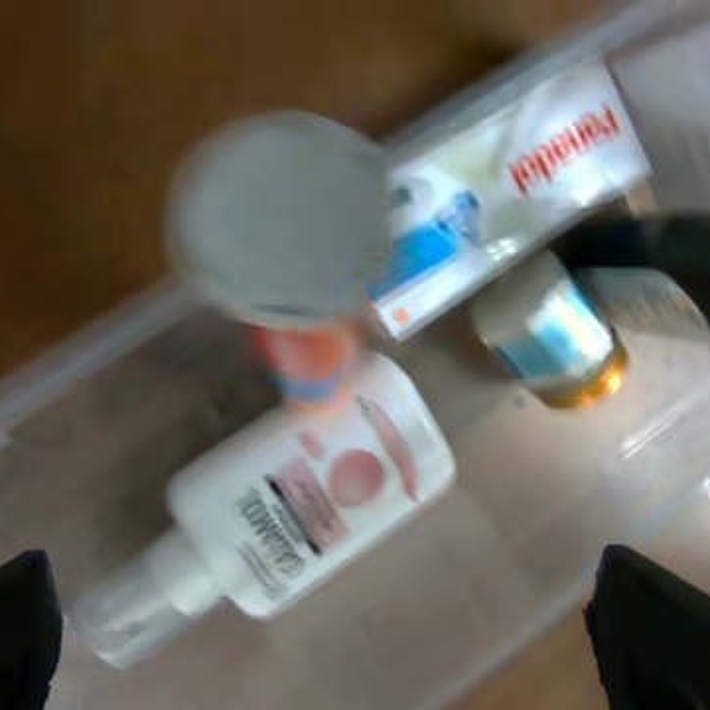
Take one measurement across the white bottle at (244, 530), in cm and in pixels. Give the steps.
Actual size ≈ 14.6 cm
Endpoints: (89, 644), (422, 402)
Size in the image = √((422 − 89)² + (644 − 402)²) = 412 px
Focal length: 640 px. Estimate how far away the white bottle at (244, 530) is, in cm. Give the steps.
Depth = focal length × actual size ÷ size in the image = 640 × 14.6 ÷ 412 = 22.7 cm
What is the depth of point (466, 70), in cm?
25.4
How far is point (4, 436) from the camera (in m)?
0.228
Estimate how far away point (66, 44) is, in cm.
21.6
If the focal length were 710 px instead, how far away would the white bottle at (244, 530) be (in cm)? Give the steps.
Depth = focal length × actual size ÷ size in the image = 710 × 14.6 ÷ 412 = 25.2 cm
